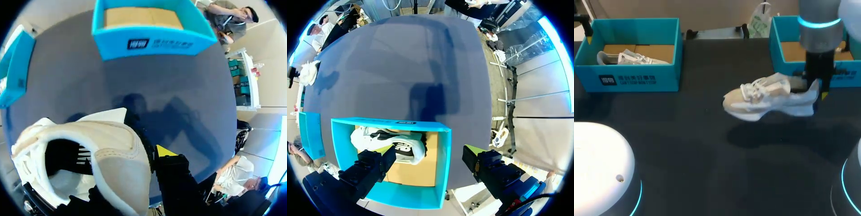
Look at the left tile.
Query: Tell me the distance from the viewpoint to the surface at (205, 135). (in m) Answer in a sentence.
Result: From where the picture was taken, the surface at (205, 135) is about 0.366 m away.
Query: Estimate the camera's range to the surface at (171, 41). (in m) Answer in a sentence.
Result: From the viewpoint of this photo, the surface at (171, 41) is 0.238 m away.
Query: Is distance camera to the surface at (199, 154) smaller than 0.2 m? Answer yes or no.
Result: No
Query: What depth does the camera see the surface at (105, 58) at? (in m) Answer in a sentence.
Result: The surface at (105, 58) is at a depth of 0.275 m.
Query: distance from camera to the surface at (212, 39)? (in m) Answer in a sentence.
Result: In this image, the depth of the surface at (212, 39) is roughly 0.215 m.
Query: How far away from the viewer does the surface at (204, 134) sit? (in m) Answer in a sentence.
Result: The surface at (204, 134) lies at roughly 0.364 m from the camera.
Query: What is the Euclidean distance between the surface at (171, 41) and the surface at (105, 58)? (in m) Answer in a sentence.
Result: The distance of the surface at (171, 41) from the surface at (105, 58) is about 0.205 m.
